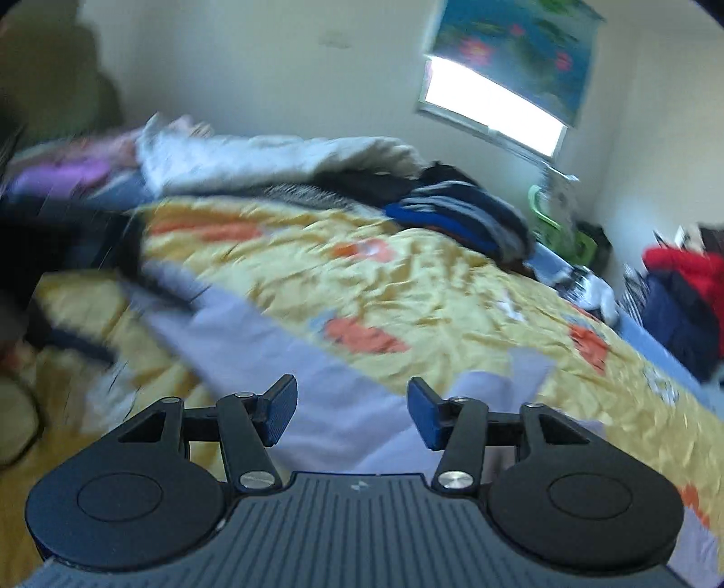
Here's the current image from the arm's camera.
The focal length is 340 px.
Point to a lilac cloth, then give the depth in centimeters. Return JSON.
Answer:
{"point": [344, 398], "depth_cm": 23.9}
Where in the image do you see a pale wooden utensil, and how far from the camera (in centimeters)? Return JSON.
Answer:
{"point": null, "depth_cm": null}
